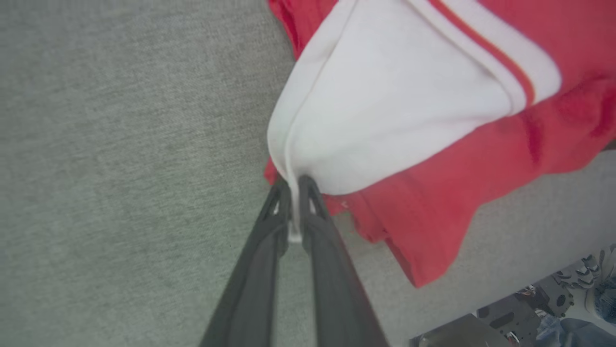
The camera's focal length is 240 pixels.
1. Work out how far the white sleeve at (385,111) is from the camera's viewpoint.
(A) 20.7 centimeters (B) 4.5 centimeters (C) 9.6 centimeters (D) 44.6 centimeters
(C) 9.6 centimeters
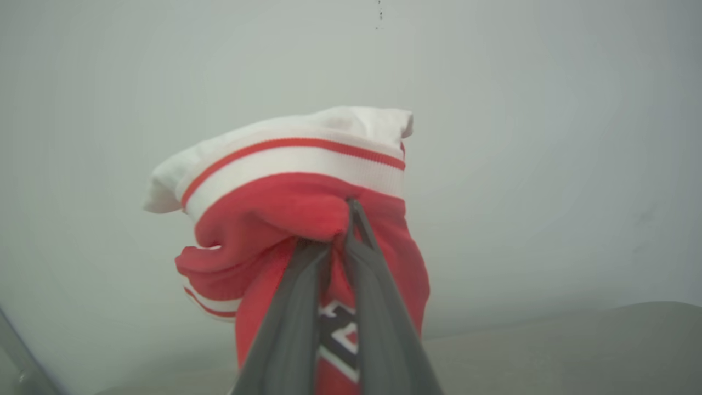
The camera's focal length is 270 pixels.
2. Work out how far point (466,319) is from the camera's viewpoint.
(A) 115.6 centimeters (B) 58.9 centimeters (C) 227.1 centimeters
(B) 58.9 centimeters
